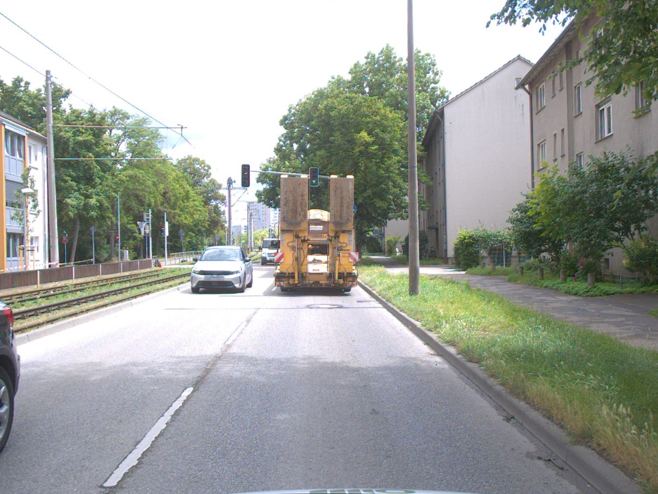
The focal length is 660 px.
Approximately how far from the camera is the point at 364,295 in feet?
66.5

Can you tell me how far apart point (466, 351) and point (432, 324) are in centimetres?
246

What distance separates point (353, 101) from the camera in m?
41.6

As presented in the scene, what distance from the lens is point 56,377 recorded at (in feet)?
25.6

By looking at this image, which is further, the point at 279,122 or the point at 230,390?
the point at 279,122

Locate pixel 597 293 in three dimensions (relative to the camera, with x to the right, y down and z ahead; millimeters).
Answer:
(6501, 1064, 16078)

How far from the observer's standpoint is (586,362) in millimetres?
7119

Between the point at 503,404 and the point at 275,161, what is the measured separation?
43.5 metres

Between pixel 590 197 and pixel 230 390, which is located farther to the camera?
pixel 590 197

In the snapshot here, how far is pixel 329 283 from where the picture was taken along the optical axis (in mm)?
19826

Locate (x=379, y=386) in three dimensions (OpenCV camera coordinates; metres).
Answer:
(0.55, 1.45, 7.27)

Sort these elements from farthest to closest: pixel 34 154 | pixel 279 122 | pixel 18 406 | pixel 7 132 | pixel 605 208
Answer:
pixel 279 122 > pixel 34 154 > pixel 7 132 > pixel 605 208 > pixel 18 406

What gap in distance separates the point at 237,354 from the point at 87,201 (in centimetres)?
3642

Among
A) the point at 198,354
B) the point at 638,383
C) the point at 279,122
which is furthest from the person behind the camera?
the point at 279,122

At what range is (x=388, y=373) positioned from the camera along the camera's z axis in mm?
8020

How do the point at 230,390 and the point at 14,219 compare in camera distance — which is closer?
the point at 230,390

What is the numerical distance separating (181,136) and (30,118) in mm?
16519

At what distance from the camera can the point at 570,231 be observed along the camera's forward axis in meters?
18.8

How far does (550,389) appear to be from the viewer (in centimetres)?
583

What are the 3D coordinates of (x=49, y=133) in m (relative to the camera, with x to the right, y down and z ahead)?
(-17.52, -6.75, 41.57)

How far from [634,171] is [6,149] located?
3590 cm

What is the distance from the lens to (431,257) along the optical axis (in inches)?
2023

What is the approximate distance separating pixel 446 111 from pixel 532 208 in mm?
22228
